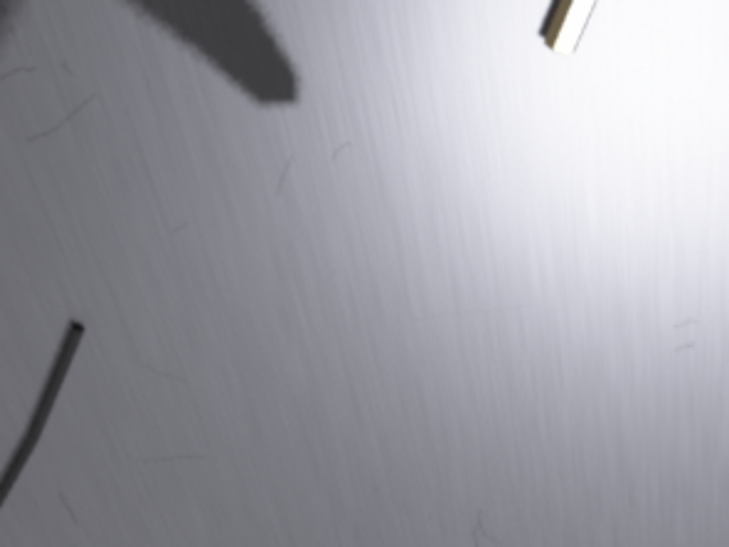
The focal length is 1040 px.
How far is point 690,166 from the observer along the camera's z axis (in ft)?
0.690

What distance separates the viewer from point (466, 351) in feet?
0.761

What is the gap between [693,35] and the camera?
0.646 ft

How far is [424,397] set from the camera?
0.782 ft

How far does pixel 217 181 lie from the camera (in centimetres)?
20.9

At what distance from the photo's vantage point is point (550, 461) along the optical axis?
0.817ft

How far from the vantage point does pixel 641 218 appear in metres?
0.216
